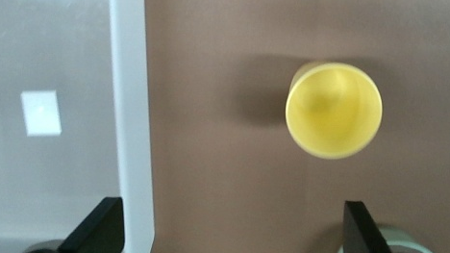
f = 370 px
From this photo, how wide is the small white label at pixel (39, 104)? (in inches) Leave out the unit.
1.4

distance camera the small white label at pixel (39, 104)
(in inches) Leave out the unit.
14.9

